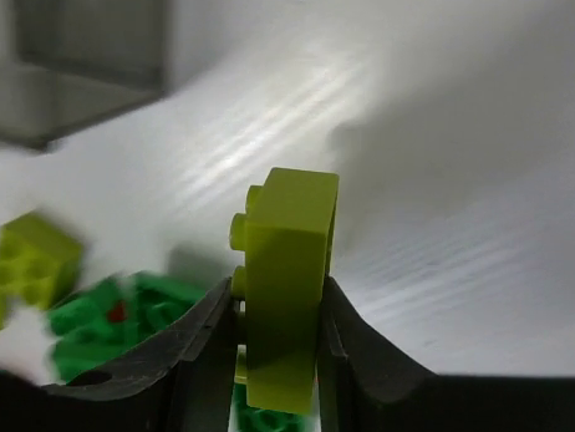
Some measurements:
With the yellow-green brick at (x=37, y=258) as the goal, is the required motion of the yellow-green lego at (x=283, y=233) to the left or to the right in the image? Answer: left
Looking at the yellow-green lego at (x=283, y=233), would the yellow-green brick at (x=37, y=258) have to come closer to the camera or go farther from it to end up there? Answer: closer
